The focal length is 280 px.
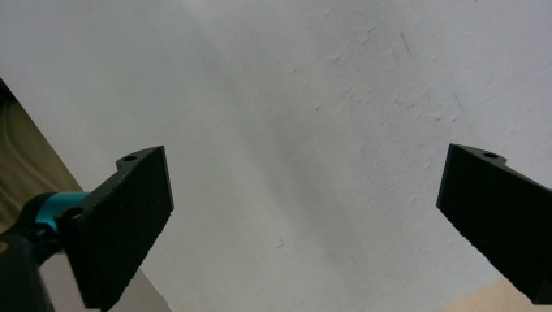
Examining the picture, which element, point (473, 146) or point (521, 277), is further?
point (473, 146)

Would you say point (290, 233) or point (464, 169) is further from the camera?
point (290, 233)

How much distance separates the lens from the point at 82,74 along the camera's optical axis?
0.600 feet

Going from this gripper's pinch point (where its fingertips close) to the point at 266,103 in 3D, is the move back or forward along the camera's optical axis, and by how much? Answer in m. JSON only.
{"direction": "forward", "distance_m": 0.071}

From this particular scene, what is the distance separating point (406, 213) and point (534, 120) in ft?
0.33

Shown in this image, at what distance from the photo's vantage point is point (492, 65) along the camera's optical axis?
17.6cm

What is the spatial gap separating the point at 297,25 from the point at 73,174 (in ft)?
0.59

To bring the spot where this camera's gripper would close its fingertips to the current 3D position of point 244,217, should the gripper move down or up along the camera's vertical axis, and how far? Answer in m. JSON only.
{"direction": "down", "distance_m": 0.036}

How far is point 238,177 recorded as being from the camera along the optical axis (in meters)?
0.19

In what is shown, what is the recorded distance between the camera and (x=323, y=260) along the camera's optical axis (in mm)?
200

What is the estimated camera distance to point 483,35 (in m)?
0.17

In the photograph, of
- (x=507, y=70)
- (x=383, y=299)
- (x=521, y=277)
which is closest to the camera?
(x=521, y=277)

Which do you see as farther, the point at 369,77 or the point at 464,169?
the point at 369,77

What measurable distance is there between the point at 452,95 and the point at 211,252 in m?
0.19

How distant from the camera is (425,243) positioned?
0.20m

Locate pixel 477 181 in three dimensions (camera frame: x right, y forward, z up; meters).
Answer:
(0.059, 0.082, -0.008)

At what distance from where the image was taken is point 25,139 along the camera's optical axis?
19.1 cm

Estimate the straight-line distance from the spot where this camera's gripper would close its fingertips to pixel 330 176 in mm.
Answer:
82

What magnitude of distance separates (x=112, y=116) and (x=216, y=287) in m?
0.14

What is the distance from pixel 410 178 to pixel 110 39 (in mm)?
216

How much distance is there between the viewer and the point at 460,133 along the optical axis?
183 millimetres

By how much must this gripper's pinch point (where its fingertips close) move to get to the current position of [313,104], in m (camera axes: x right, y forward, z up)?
(0.015, 0.070, 0.039)

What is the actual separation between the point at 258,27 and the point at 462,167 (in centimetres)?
14.0

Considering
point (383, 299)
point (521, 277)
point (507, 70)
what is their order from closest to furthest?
point (521, 277), point (507, 70), point (383, 299)

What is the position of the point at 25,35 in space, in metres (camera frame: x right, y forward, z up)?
(-0.160, 0.180, 0.077)

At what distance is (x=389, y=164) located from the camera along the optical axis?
0.19 meters

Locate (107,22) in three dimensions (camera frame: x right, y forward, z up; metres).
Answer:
(-0.106, 0.177, 0.084)
